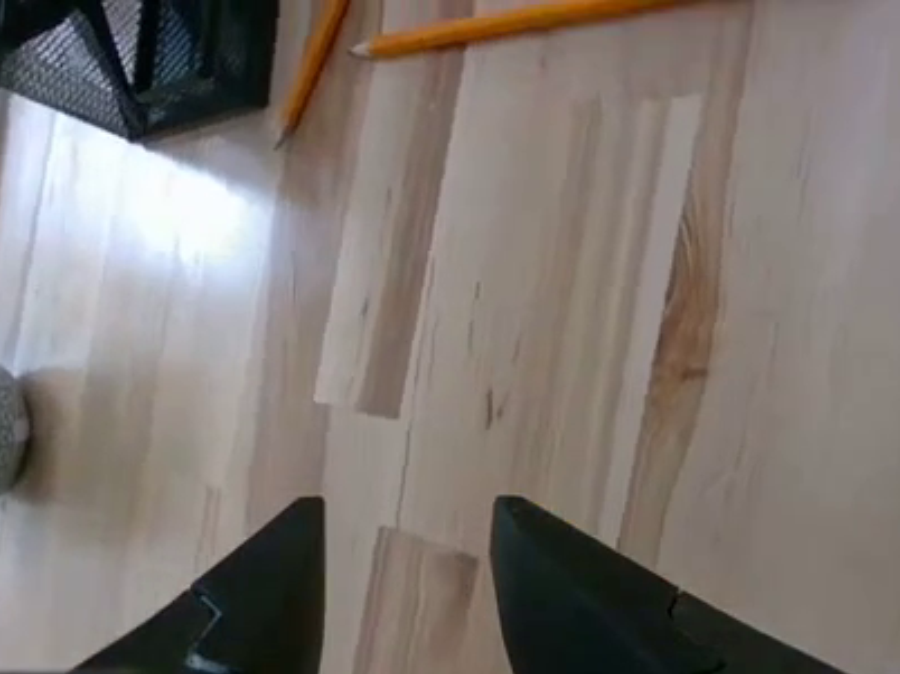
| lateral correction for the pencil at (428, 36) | Right |
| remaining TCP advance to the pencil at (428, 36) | 20 cm |
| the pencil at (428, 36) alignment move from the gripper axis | Right by 2 cm, up by 9 cm |
